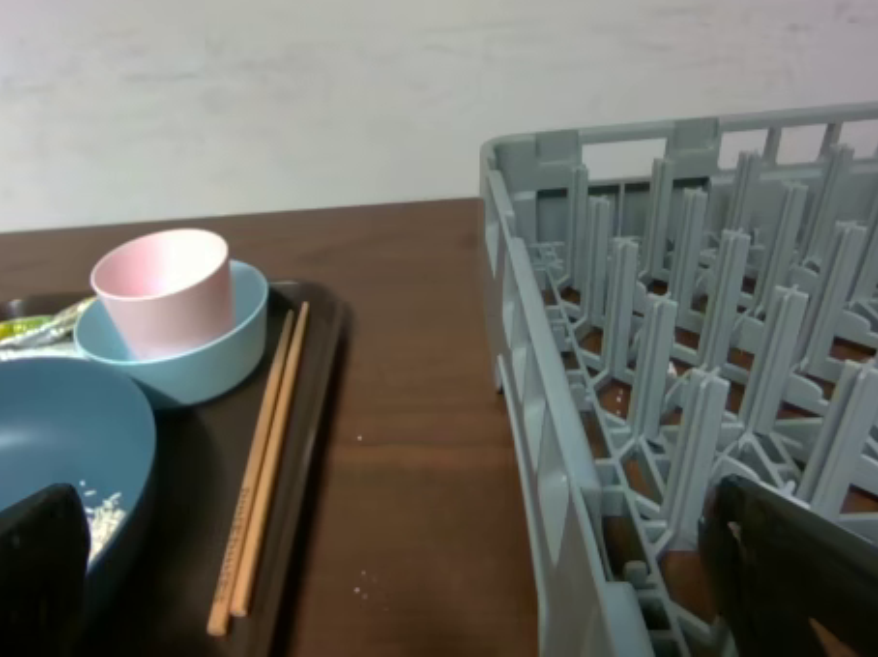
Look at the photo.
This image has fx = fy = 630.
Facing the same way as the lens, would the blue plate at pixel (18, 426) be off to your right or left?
left
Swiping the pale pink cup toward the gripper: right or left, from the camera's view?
right
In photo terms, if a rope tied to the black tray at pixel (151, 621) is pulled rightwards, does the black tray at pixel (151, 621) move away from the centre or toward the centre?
toward the centre
